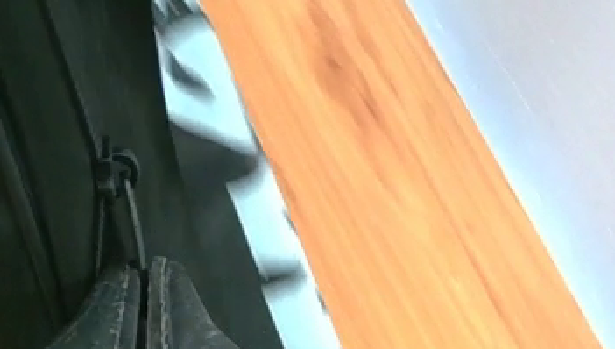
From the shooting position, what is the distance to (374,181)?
454mm

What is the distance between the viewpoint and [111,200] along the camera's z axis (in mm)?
147

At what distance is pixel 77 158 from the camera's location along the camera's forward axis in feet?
0.502

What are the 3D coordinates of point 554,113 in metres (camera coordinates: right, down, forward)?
(0.177, -0.045, 0.607)

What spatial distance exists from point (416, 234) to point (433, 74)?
0.162m

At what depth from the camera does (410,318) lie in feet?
1.389

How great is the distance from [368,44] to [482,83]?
0.135 metres

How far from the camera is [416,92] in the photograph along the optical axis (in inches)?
21.65

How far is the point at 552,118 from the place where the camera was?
0.609 metres

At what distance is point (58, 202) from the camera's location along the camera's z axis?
15.3cm

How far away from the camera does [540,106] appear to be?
0.612 m

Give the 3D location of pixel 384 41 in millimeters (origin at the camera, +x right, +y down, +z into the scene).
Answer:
(50, -92, 546)

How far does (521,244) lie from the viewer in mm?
576

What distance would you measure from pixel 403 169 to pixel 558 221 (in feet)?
0.622

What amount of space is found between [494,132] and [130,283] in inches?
20.86

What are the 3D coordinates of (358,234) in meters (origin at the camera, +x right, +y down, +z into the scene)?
(0.025, 0.032, 0.418)
